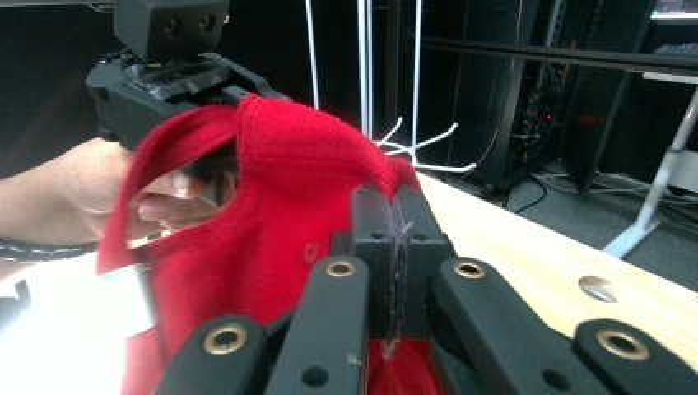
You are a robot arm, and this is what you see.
- From the camera, how far is point column 395, row 17, in inches? Tell me briefly.
- Looks like 58.5 inches.
- I'd like the distance from the camera to point column 280, row 229. Use inches. Answer in a sentence.
- The camera is 5.4 inches from point column 280, row 229.
- From the camera's viewpoint, is point column 432, row 58 closer in than point column 45, row 366?
- No
- Camera-to-point column 162, row 58 range, in inches? Answer in a sentence.
- It's 7.0 inches away.
- Need to know if point column 176, row 81 is further from the camera than point column 550, row 265.
- No
